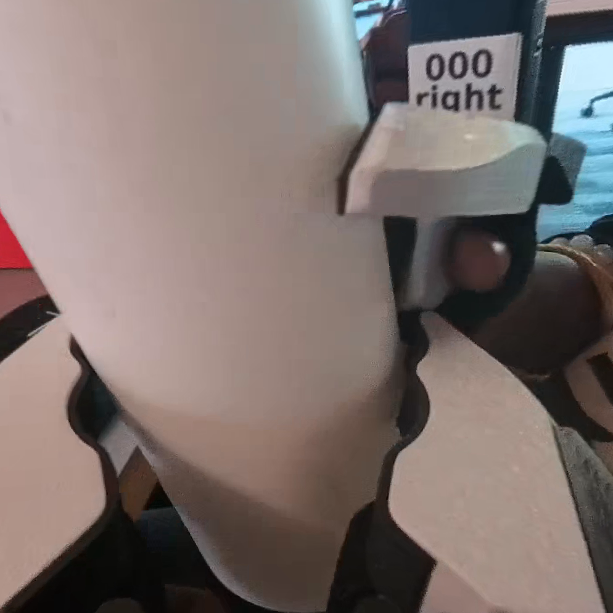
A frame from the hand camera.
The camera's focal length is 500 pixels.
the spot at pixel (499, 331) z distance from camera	19 cm.
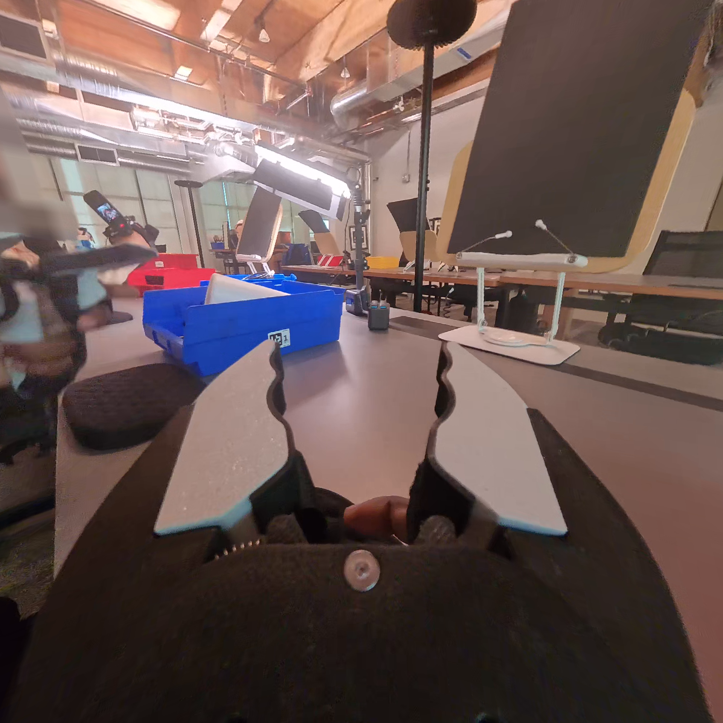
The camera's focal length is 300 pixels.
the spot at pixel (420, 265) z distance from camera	178 cm.
